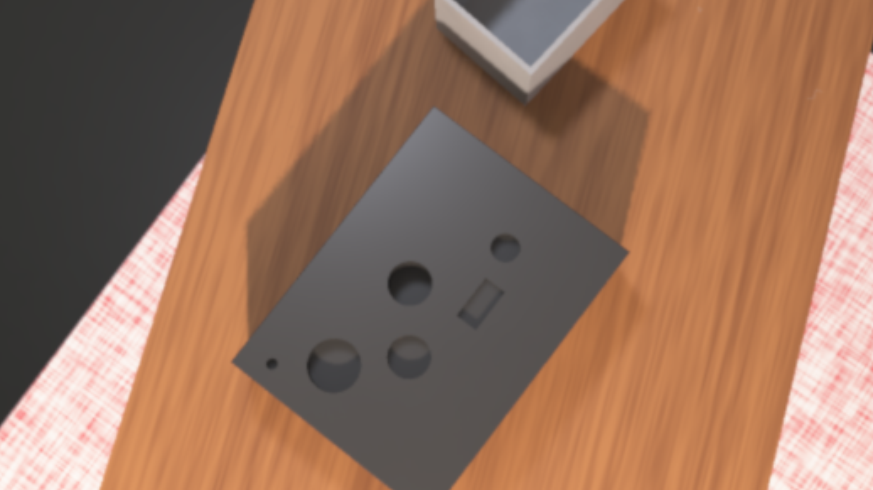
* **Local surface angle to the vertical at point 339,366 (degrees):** 90
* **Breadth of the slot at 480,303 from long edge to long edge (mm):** 14
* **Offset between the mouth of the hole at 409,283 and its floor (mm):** 21
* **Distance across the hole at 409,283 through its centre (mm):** 25
